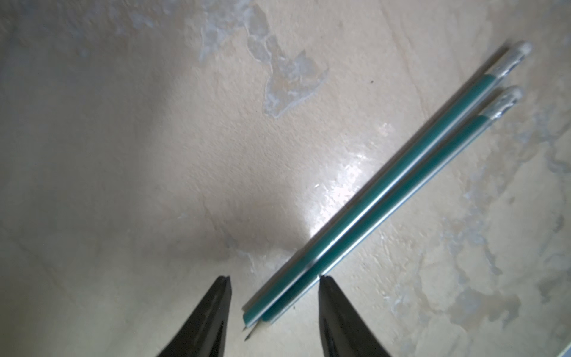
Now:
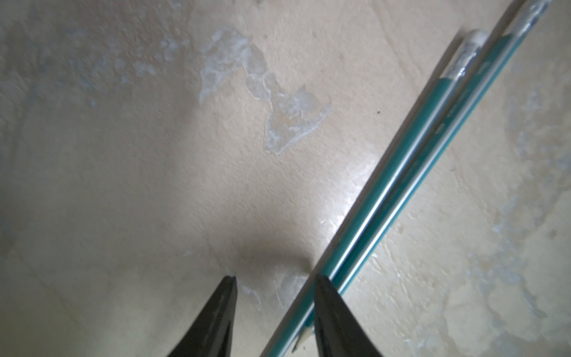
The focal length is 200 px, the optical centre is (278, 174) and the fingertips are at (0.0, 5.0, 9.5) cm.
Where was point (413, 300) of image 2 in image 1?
[393, 261]
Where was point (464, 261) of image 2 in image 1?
[439, 224]
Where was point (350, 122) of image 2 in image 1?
[346, 90]
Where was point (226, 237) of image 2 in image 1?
[222, 200]
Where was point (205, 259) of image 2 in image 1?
[201, 222]
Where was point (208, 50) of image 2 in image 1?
[210, 7]
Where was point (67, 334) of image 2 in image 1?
[52, 300]
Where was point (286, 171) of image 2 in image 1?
[284, 135]
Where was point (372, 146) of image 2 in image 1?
[365, 114]
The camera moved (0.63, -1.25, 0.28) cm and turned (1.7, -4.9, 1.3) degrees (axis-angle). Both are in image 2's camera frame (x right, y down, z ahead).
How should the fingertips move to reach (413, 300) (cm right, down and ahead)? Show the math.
Same point in image 1: (393, 261)
Lens distortion: small
With the camera's turn undone = (393, 261) rotated by (-1.7, 4.9, -1.3) degrees = (421, 270)
Shift in y = 270 − 300 = -30 px
Pixels from centre = 270 − 174 = 96 px
Depth = (focal length × move down − pixels from centre × move ahead) / shift = (200 × (-1.25) − 96 × 0.28) / (-30) = (-250 − 26.88) / (-30) = -276.88 / (-30) = 9.2 cm
Right of the camera ≈ 6.2 cm
Down from the camera ≈ 5.5 cm
From the fingertips = (right, down, depth) − fingertips = (6.2, 5.5, 9.2) − (0.0, 5.0, 9.5) = (6.2, 0.5, -0.3) cm
Is that point where the fingertips would close? no
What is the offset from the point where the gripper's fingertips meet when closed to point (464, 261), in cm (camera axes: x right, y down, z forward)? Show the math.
Same point in image 1: (439, 224)
Lens distortion: small, but non-square pixels can throw off triangulation
Depth ≈ 9.5 cm
Right of the camera ≈ 8.8 cm
Down from the camera ≈ 3.8 cm
From the fingertips = (right, down, depth) − fingertips = (8.8, 3.8, 9.5) − (0.0, 5.0, 9.5) = (8.8, -1.2, 0.0) cm
Is that point where the fingertips would close? no
